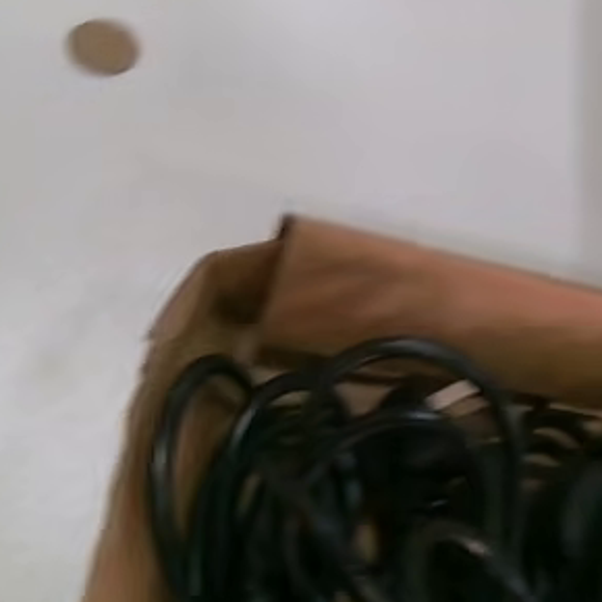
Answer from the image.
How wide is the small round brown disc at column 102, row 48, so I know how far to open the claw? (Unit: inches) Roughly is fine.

1 in wide.

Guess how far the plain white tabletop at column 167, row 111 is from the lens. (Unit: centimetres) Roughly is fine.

32 cm from the camera.

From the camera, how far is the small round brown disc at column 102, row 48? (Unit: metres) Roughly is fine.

Around 0.32 m.

